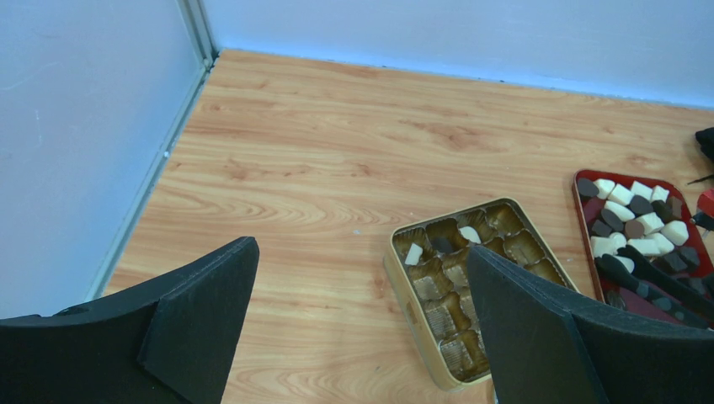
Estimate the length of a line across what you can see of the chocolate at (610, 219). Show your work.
True size ≈ 3.6 cm
Opposite edges: (602, 211), (621, 230)
Size in the image = √((621 - 602)² + (230 - 211)²) = 27 px
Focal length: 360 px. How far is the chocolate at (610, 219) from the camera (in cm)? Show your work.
Distance = focal length · true size / size in the image = 360 · 3.6 / 27 = 48.0 cm
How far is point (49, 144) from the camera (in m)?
0.39
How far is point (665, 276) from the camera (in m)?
0.46
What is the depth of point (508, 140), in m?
0.60
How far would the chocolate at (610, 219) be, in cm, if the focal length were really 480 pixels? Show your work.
Distance = focal length · true size / size in the image = 480 · 3.6 / 27 = 64.0 cm
